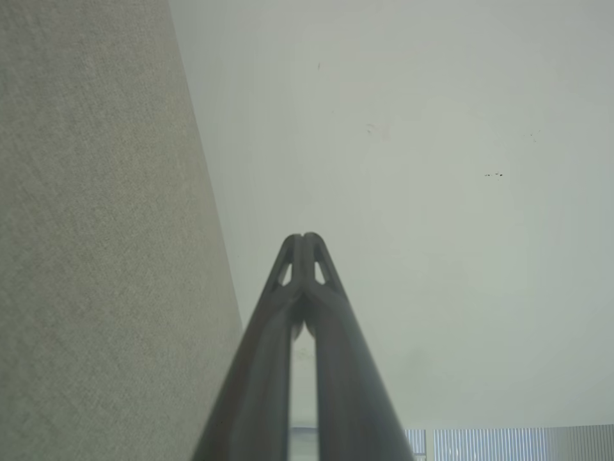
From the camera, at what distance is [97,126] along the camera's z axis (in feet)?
0.634

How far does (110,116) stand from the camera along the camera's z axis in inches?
8.05

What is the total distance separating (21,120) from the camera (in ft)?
0.472

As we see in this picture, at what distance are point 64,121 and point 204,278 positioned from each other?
22.3 cm

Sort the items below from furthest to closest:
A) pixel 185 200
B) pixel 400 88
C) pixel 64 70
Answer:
pixel 400 88
pixel 185 200
pixel 64 70

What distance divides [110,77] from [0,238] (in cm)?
12.4

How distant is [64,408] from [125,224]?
11.4 cm

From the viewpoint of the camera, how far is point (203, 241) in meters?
0.360

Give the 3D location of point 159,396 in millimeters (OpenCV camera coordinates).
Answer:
(-124, 140, 268)

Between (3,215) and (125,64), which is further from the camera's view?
(125,64)

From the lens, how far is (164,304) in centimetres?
27.4

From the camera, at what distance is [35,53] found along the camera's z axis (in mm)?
149

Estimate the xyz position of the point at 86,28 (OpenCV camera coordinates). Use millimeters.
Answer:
(-132, -120, 181)

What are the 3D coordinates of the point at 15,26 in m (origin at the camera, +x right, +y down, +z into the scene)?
(-0.135, -0.094, 0.137)

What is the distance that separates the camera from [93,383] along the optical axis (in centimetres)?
19.5

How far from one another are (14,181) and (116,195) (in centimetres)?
6.9

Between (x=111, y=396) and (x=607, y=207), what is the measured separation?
76.5 cm

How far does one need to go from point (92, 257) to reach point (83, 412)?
0.092m

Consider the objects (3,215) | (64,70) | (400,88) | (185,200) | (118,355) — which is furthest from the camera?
(400,88)

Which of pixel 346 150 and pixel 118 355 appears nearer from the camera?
pixel 118 355

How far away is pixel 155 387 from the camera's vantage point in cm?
26.2

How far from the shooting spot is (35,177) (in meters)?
0.153

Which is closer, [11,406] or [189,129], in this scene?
[11,406]
